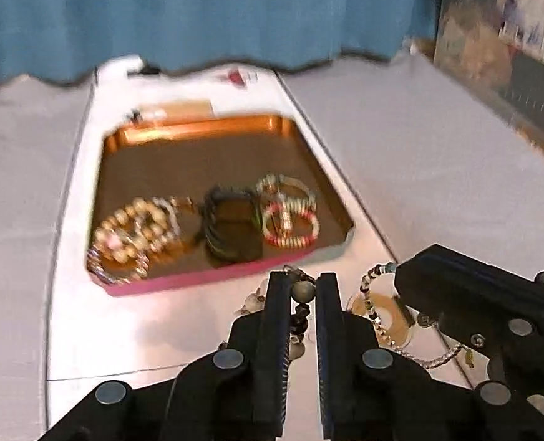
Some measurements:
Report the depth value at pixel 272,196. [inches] 15.9 in.
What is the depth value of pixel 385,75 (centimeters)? 66.4 cm.
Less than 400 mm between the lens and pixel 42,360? Yep.
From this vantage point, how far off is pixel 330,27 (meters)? 0.585 m.
